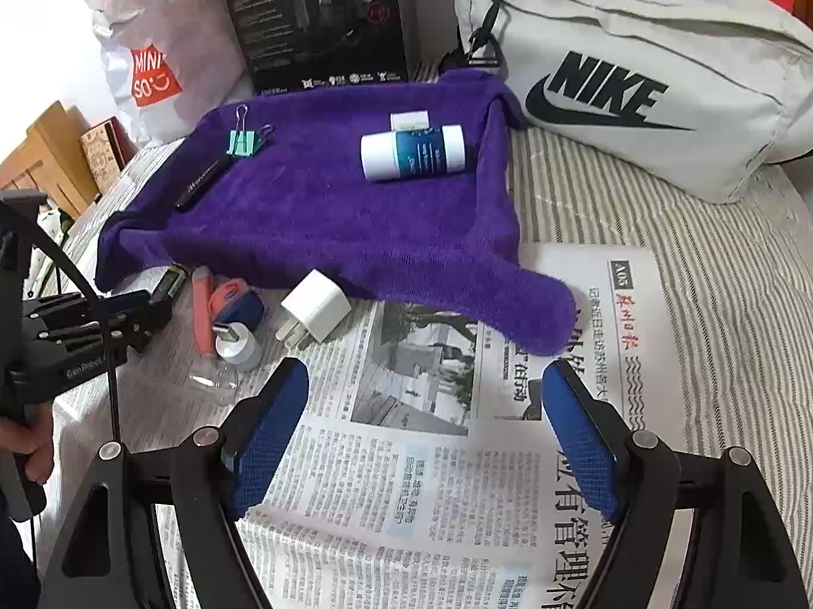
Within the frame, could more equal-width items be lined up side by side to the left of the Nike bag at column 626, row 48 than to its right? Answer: yes
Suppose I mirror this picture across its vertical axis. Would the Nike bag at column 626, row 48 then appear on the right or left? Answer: left
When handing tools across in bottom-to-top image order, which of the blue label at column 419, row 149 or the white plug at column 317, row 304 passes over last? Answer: the blue label
